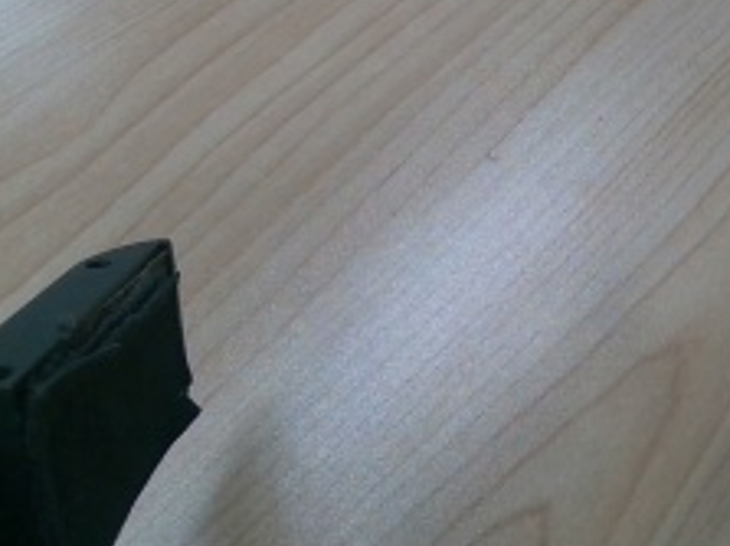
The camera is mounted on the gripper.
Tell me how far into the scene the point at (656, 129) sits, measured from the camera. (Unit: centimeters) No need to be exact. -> I'd say 15 centimeters.
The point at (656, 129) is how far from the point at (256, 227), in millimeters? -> About 90 millimeters apart.
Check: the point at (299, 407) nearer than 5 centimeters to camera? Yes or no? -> no
